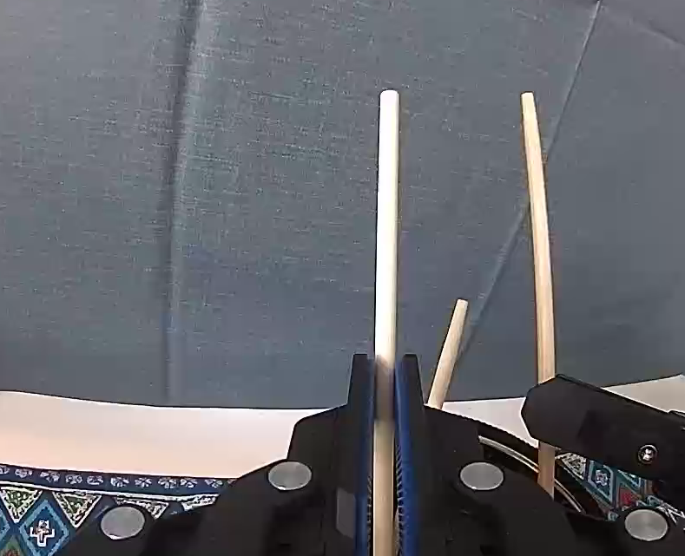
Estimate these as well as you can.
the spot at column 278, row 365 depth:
340 mm
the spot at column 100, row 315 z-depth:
285 mm
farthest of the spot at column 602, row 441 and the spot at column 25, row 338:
the spot at column 25, row 338
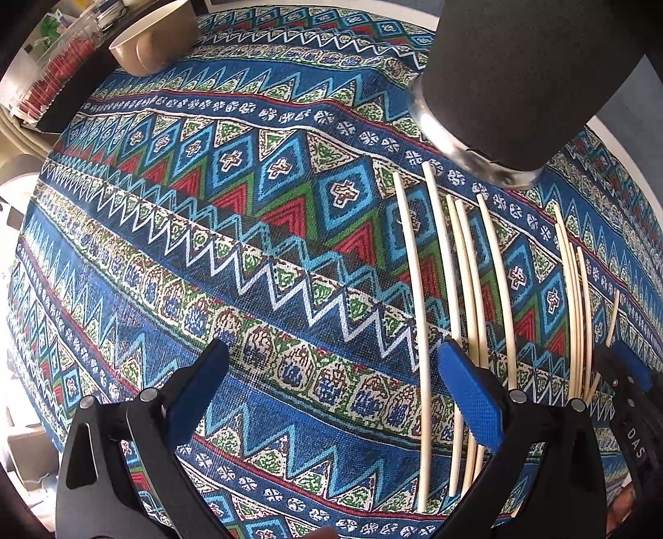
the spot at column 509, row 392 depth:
67 mm
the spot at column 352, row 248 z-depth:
123 mm
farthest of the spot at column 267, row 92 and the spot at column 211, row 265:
the spot at column 267, row 92
